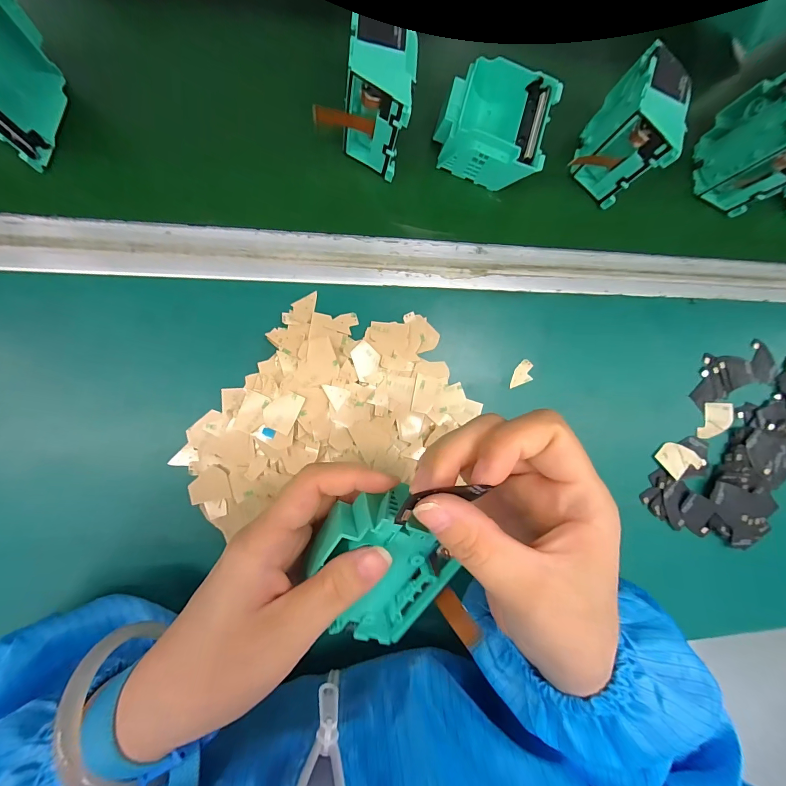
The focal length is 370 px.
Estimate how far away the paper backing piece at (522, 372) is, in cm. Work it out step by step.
Edge pixels: (526, 359), (515, 388)
Physical size ≈ 2.6 cm
Size in pixels = √((526 - 515)² + (388 - 359)²) = 31 px
Depth = focal length · physical size / size in pixels = 370 · 2.6 / 31 = 31.0 cm
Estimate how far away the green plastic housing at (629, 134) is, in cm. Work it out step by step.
Edge pixels: (688, 74), (584, 190)
Physical size ≈ 12.2 cm
Size in pixels = √((688 - 584)² + (190 - 74)²) = 156 px
Depth = focal length · physical size / size in pixels = 370 · 12.2 / 156 = 28.9 cm
